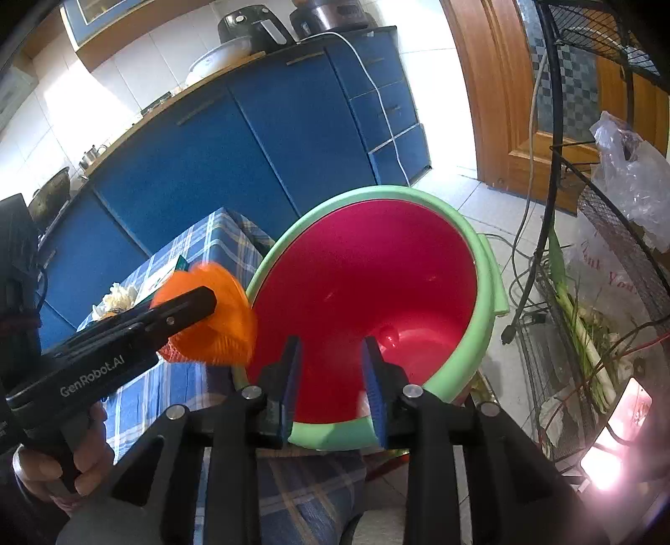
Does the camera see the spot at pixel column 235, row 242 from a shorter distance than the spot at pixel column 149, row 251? yes
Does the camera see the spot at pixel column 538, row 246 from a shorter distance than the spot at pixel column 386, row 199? no
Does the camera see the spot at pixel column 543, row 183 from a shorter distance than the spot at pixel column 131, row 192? no
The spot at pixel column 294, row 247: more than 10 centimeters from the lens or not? yes
